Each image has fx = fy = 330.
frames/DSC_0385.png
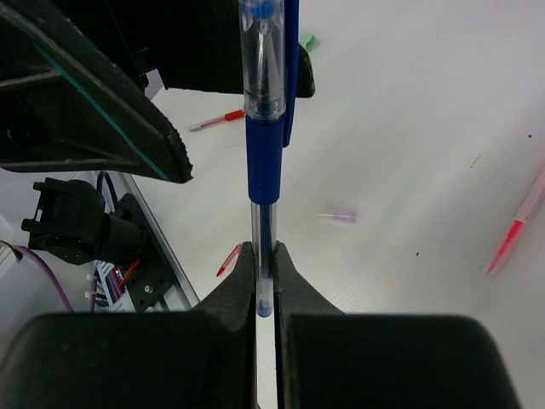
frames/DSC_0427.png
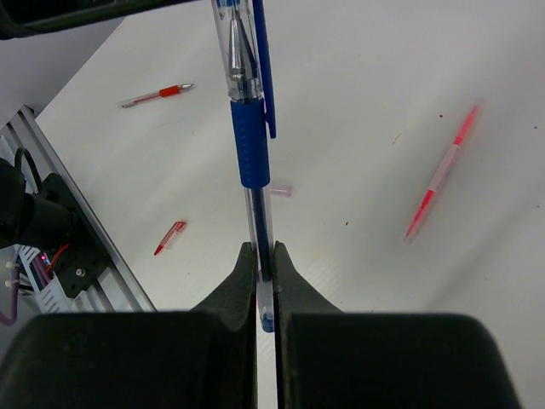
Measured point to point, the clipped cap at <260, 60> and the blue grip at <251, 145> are 24 mm apart.
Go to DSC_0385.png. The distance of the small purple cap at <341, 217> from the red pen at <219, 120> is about 256 mm.
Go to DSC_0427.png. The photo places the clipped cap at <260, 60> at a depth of 90 mm.
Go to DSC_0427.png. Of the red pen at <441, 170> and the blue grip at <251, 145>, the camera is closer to the blue grip.
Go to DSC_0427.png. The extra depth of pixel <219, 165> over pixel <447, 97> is 77 mm.
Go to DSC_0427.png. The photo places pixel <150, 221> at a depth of 407 mm.
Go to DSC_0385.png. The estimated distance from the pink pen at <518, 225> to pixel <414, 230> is 76 mm.
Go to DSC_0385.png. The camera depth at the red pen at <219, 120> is 498 mm.
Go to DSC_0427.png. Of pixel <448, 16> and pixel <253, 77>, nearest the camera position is pixel <253, 77>.
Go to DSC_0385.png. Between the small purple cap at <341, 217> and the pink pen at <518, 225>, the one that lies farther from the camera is the small purple cap.
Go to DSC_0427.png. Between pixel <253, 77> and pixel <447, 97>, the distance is 297 mm.
